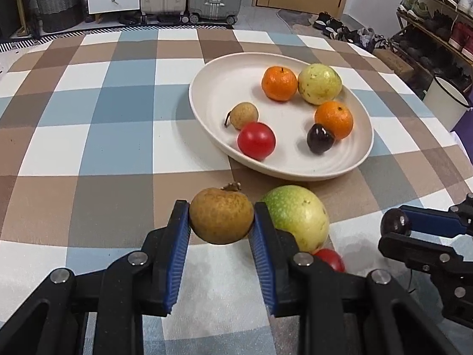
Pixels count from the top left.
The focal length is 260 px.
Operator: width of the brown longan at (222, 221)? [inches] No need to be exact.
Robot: Looks like 1in.
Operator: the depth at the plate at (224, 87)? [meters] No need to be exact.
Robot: Maybe 0.33m.
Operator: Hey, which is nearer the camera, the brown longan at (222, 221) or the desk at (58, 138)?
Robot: I'd say the brown longan.
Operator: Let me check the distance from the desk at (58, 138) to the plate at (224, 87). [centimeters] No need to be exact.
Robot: approx 21cm
